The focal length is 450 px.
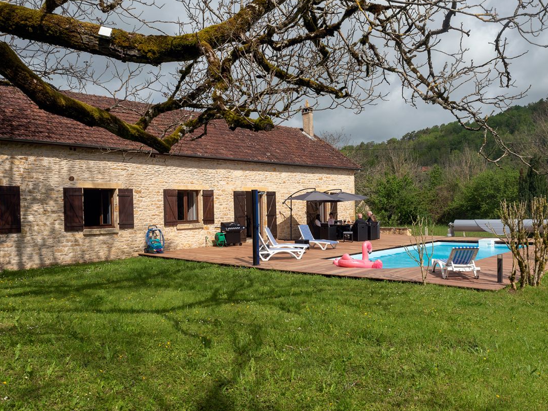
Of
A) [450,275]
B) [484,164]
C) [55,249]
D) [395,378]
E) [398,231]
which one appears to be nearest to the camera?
[395,378]

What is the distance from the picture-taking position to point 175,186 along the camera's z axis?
14.8m

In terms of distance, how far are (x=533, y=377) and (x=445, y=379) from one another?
798 millimetres

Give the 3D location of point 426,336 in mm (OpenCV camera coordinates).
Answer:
(1758, 1509, 5079)

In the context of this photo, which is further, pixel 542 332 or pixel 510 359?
pixel 542 332

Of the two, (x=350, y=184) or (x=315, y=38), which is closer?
(x=315, y=38)

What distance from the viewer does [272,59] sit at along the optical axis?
613 cm

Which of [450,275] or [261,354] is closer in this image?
[261,354]

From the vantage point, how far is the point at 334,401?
12.0 ft

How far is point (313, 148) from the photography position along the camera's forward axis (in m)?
20.6

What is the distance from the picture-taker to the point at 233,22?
503 cm

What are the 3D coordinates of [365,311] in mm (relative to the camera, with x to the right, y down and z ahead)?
(1280, 1485, 6195)

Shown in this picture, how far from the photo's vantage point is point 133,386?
4.06 metres

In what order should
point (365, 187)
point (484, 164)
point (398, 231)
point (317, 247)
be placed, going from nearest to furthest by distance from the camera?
point (317, 247), point (398, 231), point (365, 187), point (484, 164)

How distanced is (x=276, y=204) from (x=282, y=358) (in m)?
13.3

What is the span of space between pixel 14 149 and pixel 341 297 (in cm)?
907

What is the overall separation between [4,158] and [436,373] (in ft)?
36.5

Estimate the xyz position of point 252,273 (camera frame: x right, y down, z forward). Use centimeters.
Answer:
(-46, 145, 953)

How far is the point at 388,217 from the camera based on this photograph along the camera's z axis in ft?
80.3

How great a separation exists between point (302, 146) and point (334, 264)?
10.3 m

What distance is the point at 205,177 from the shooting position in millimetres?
15522

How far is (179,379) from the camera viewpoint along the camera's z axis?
4.18 m

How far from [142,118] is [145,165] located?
8522 millimetres
